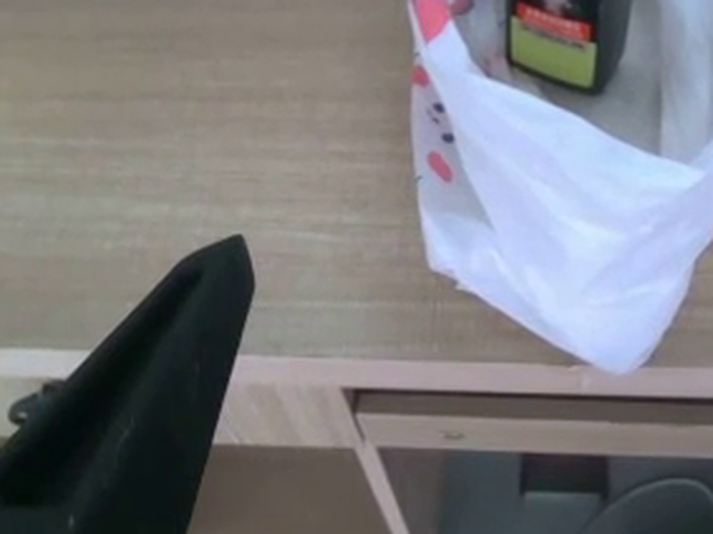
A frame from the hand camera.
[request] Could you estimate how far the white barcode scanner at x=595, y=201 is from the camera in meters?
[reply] This image doesn't seem to have a white barcode scanner in it.
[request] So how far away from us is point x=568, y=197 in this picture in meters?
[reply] 0.272 meters
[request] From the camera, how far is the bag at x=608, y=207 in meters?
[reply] 0.262 meters
